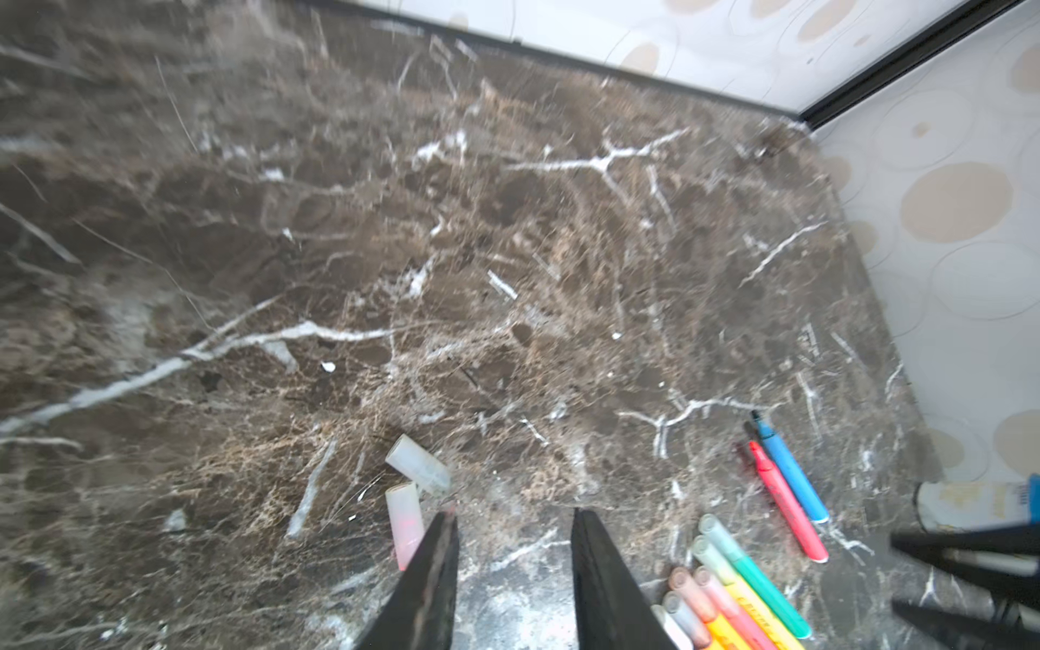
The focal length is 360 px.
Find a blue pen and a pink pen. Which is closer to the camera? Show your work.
Blue pen: pixel (774, 445), depth ~ 33.7 cm
Pink pen: pixel (738, 617), depth ~ 26.9 cm
Depths: 26.9 < 33.7
Answer: pink pen
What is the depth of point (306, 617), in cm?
16.6
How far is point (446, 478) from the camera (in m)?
0.197
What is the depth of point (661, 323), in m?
0.321
